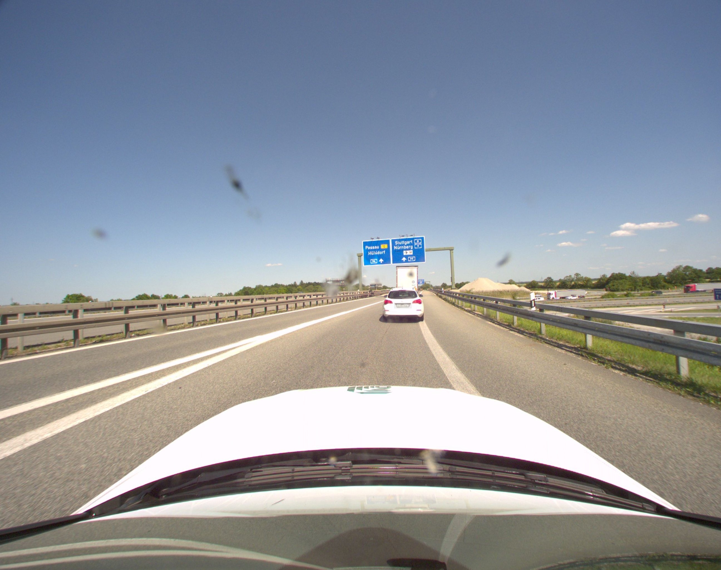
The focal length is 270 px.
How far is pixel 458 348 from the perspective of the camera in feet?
21.7

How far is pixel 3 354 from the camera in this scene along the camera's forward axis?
707 centimetres

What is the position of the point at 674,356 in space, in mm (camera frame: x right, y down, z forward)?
(5167, 1209, 4513)

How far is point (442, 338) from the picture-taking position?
25.8ft

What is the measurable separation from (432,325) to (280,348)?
6.09 meters

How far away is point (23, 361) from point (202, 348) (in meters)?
3.40

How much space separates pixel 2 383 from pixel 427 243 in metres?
41.4

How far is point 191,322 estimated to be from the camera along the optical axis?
13.7 metres

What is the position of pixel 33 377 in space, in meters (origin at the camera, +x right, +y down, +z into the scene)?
(-5.70, 1.59, 4.63)

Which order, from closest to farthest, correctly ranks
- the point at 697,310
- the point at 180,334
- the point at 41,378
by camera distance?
the point at 41,378 < the point at 180,334 < the point at 697,310

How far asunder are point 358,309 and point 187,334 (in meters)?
11.5

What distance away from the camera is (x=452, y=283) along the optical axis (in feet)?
135

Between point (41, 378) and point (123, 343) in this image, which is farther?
point (123, 343)

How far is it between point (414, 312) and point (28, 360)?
33.9 feet

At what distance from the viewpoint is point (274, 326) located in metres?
10.8

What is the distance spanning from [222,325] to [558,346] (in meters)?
11.6

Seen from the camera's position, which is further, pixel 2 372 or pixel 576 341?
pixel 576 341

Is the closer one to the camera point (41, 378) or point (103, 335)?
point (41, 378)

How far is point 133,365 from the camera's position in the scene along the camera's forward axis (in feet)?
17.2

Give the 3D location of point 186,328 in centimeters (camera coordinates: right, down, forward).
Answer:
(-780, 192, 1174)

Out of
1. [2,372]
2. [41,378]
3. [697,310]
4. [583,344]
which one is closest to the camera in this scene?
[41,378]

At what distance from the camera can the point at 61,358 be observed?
598 cm

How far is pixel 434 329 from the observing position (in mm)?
9818
